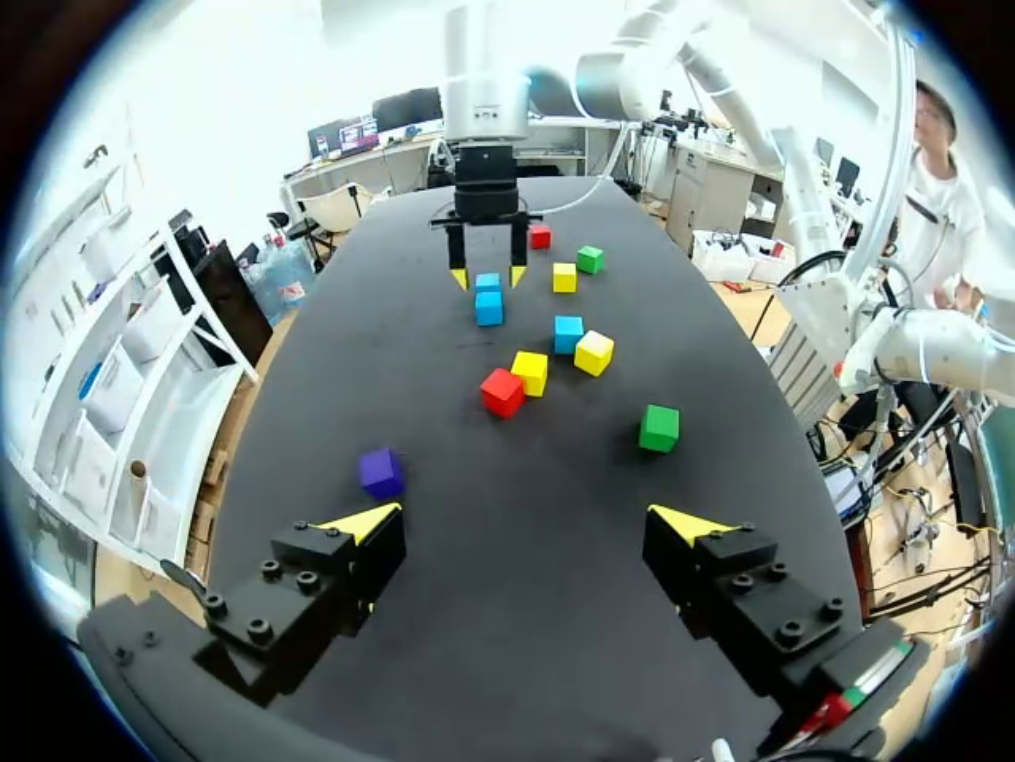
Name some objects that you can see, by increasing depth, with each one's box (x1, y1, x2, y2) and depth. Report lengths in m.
purple cube: [360, 448, 404, 500], 0.252 m
green cube: [639, 405, 679, 452], 0.274 m
red cube: [481, 368, 525, 419], 0.302 m
yellow cube: [511, 351, 549, 397], 0.321 m
yellow cube: [574, 330, 614, 376], 0.329 m
blue cube: [553, 316, 585, 354], 0.352 m
blue cube: [476, 291, 504, 327], 0.385 m
blue cube: [474, 273, 501, 294], 0.414 m
yellow cube: [553, 264, 577, 294], 0.423 m
green cube: [577, 246, 604, 275], 0.455 m
red cube: [530, 225, 552, 249], 0.510 m
white office chair: [298, 183, 390, 233], 1.562 m
computer monitor: [339, 116, 379, 156], 1.888 m

